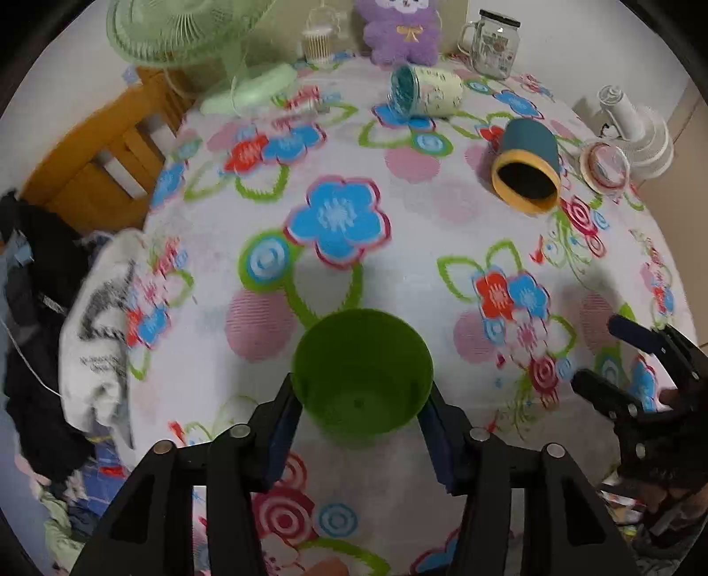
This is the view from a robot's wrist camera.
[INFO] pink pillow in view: No
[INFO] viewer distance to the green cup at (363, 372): 5.3 inches
